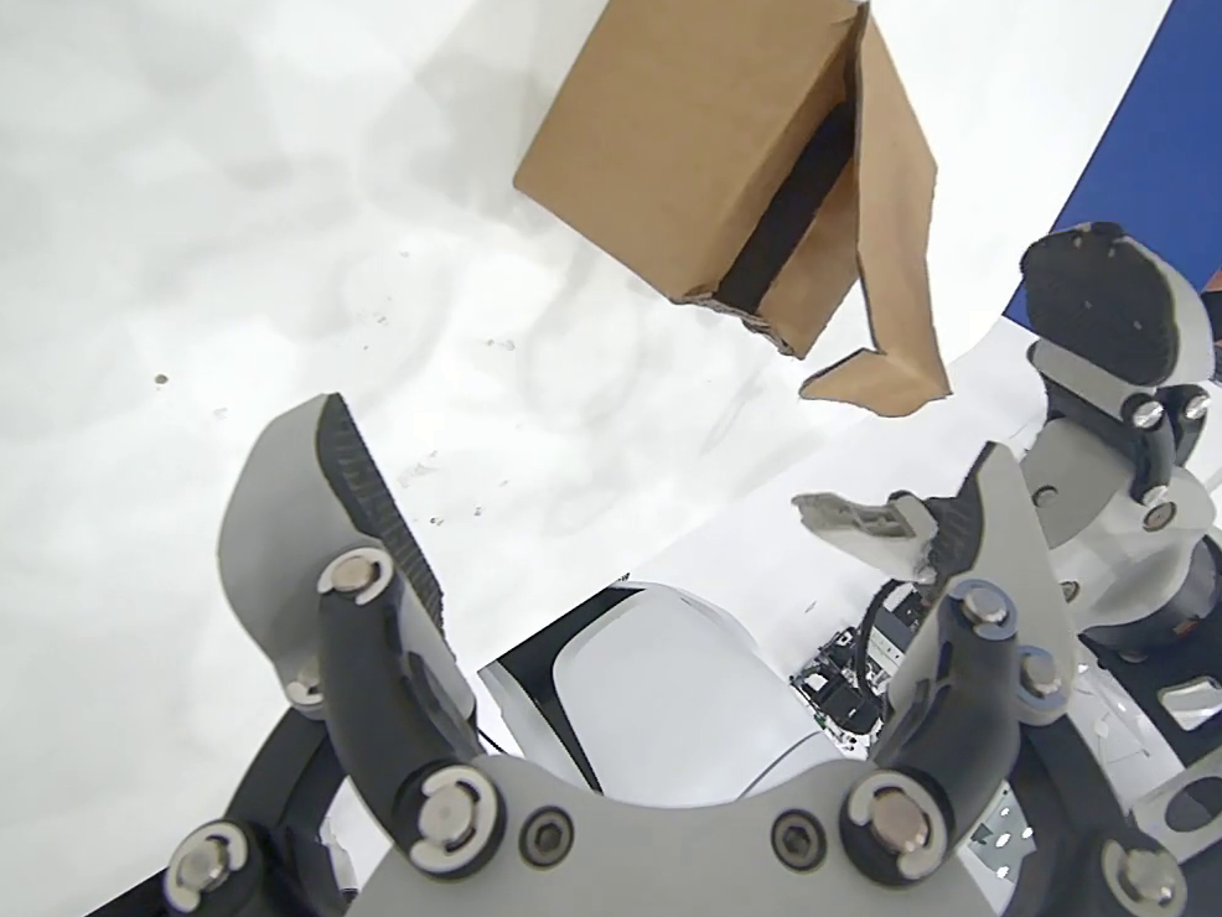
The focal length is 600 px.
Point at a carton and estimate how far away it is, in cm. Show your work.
Position in the image: (694, 125)
Edges: (696, 305), (885, 41)
Apparent size = sqrt((885 - 696)^2 + (305 - 41)^2) = 325 px
True size ≈ 8.1 cm
Depth = focal length * true size / apparent size = 600 * 8.1 / 325 = 15.0 cm
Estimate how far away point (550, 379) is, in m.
0.258
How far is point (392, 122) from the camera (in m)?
0.156
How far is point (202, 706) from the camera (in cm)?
23.5
